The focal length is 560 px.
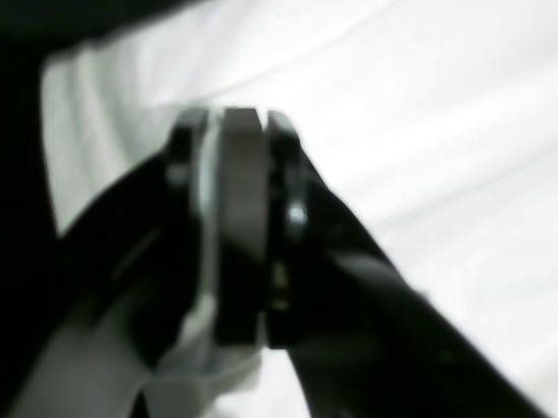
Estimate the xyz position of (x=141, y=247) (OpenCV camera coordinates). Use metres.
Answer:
(-0.021, 0.006, 0.081)

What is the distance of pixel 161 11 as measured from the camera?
157 millimetres

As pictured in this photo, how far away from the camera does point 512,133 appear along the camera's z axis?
0.529 ft

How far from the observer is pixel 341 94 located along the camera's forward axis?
0.16 m

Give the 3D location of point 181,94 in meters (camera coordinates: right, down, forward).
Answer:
(-0.029, -0.034, 0.159)

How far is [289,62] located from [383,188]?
4.5 centimetres

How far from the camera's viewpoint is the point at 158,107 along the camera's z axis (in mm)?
160

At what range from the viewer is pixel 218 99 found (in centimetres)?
15.9

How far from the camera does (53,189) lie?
162 millimetres

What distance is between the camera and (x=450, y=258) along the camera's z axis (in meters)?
0.17

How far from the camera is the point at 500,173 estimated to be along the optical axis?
0.535 ft

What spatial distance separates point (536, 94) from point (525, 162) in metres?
0.02

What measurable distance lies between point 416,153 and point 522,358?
6.7 cm

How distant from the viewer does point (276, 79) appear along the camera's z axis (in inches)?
6.27

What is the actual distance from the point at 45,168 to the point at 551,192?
148mm

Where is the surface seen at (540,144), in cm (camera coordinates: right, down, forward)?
(7.3, -1.8, 16.2)

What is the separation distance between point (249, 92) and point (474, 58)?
0.208ft
